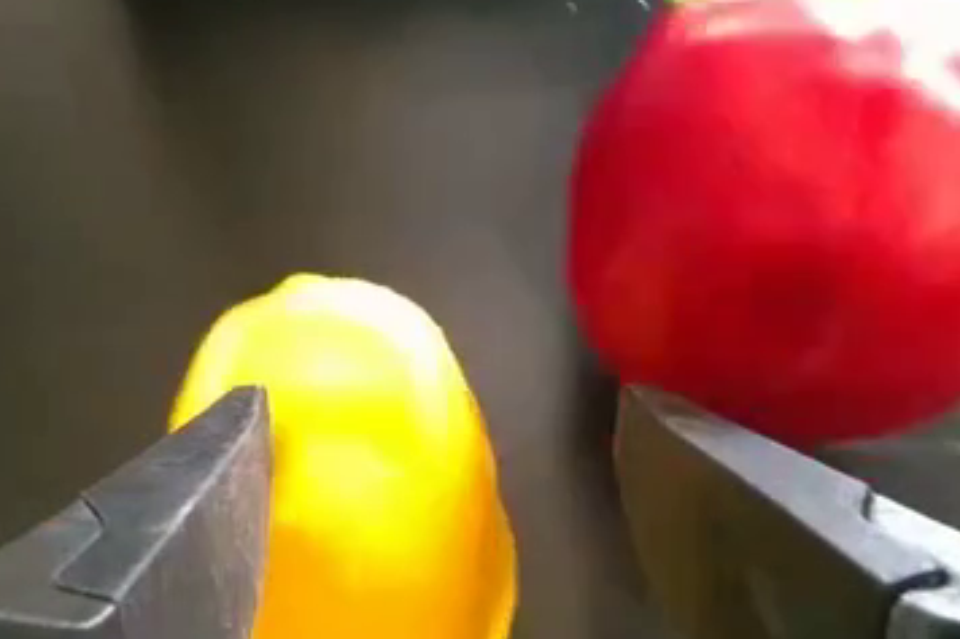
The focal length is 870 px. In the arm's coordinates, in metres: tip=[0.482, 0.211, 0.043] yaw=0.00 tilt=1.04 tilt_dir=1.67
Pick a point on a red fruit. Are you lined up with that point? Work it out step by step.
Red fruit: at (815, 214)
Where the gripper would land if lowered straight down: (463, 440)
Gap right in the picture ≈ 0.043 m
Gap up in the picture ≈ 0.014 m
Picture right, in the arm's axes = (cos(yaw), sin(yaw)) = (cos(0.00), sin(0.00)) = (1.000, 0.000)
Picture up, in the arm's axes = (-sin(yaw), cos(yaw)) = (0.000, 1.000)
Move = gap right * picture right + gap up * picture up = 0.043 * (1.000, 0.000) + 0.014 * (0.000, 1.000) = (0.043, 0.014) m
New position = tip + move = (0.482, 0.211) + (0.043, 0.014) = (0.525, 0.225) m
Distance to move = sqrt(0.043^2 + 0.014^2) = 0.045 m
Lined up (within 0.02 m)? 0.045 >= 0.02, so no
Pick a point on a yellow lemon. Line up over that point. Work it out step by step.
Yellow lemon: at (357, 510)
Where the gripper would land if lowered straight down: (463, 440)
Gap right in the picture ≈ -0.013 m
Gap up in the picture ≈ -0.010 m
Picture right, in the arm's axes = (cos(yaw), sin(yaw)) = (cos(0.00), sin(0.00)) = (1.000, 0.000)
Picture up, in the arm's axes = (-sin(yaw), cos(yaw)) = (0.000, 1.000)
Move = gap right * picture right + gap up * picture up = -0.013 * (1.000, 0.000) + (-0.010) * (0.000, 1.000) = (-0.013, -0.010) m
New position = tip + move = (0.482, 0.211) + (-0.013, -0.010) = (0.469, 0.201) m
Distance to move = sqrt((-0.013)^2 + (-0.010)^2) = 0.016 m
Already lined up (within 0.02 m)? 0.016 < 0.02, so yes
